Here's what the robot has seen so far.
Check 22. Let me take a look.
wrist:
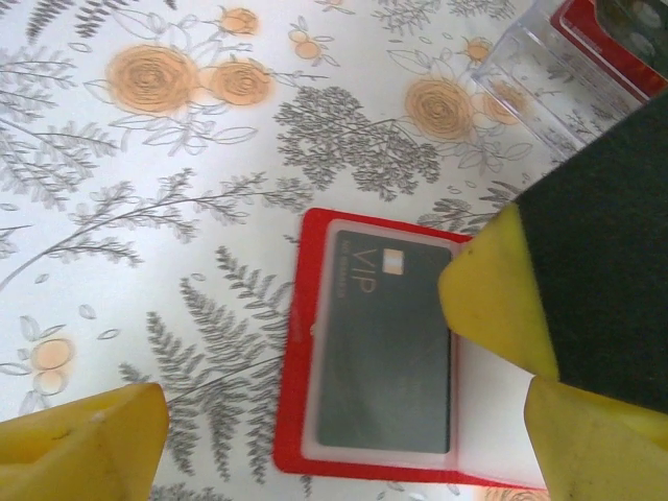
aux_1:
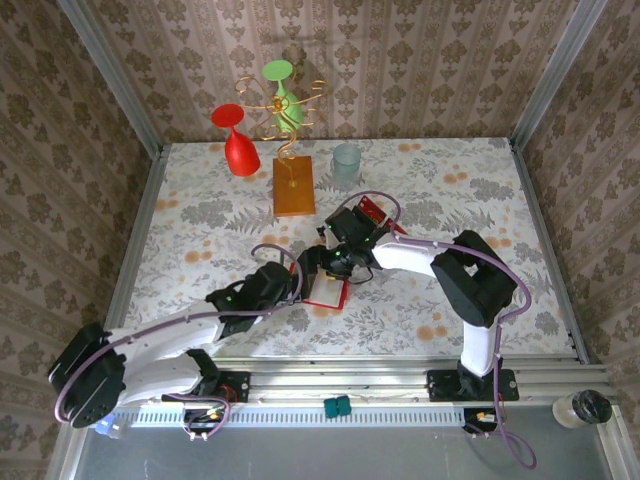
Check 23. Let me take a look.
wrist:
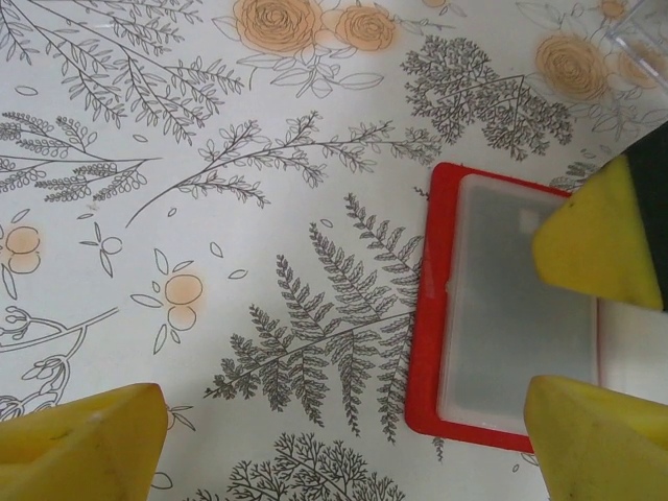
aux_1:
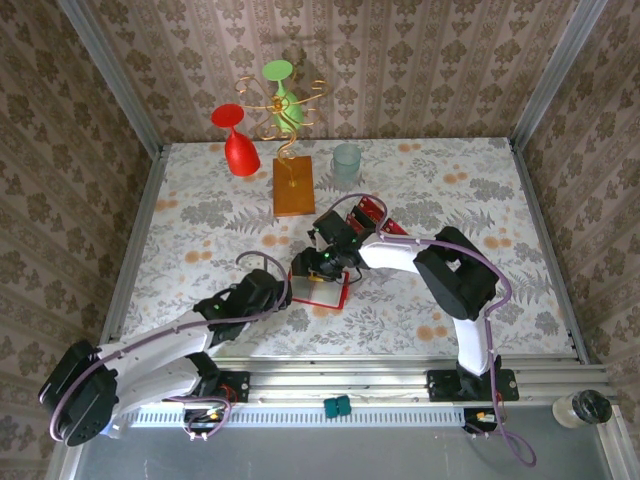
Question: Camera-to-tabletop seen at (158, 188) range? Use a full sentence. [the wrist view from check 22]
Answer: The z-distance from the camera to the tabletop seen at (158, 188) is 17.6 centimeters.

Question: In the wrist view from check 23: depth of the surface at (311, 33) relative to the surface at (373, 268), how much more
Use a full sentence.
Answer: The camera's distance to the surface at (311, 33) is greater than its distance to the surface at (373, 268) by 2.8 centimeters.

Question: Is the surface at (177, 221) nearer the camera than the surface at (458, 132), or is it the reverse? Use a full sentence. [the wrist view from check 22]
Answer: Of the surface at (458, 132) and the surface at (177, 221), the one nearer the lens is the surface at (177, 221).

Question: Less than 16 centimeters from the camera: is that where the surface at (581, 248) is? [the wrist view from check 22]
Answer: yes

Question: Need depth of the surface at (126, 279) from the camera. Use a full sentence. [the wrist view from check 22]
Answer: The distance from the camera to the surface at (126, 279) is 16.2 centimeters.

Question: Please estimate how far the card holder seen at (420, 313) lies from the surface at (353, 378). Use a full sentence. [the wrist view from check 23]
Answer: The distance separating the card holder seen at (420, 313) and the surface at (353, 378) is roughly 3.4 centimeters.

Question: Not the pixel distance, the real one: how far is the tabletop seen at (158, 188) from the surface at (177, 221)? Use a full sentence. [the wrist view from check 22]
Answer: Between the tabletop seen at (158, 188) and the surface at (177, 221), the distance is 1.8 centimeters.

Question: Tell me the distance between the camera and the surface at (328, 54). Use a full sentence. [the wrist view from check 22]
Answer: Looking through the camera, the surface at (328, 54) is about 21.9 centimeters away.

